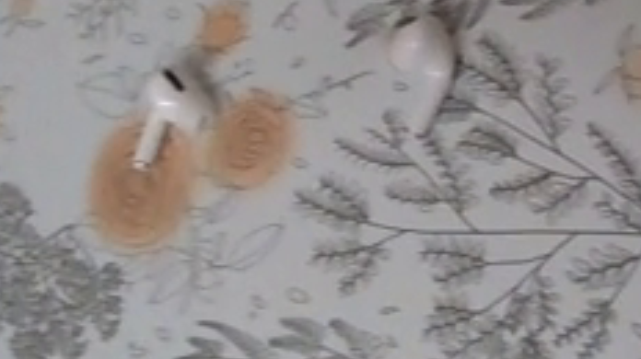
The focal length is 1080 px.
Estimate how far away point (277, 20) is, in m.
0.33
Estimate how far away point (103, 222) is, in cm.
33.5
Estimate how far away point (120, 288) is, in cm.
32.6
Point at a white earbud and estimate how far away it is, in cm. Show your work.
Location: (421, 48)
Opposite edges: (411, 16), (439, 106)
Apparent size = √((439 − 411)² + (106 − 16)²) = 94 px
Physical size ≈ 2.5 cm
Depth = focal length × physical size / apparent size = 1080 × 2.5 / 94 = 28.7 cm
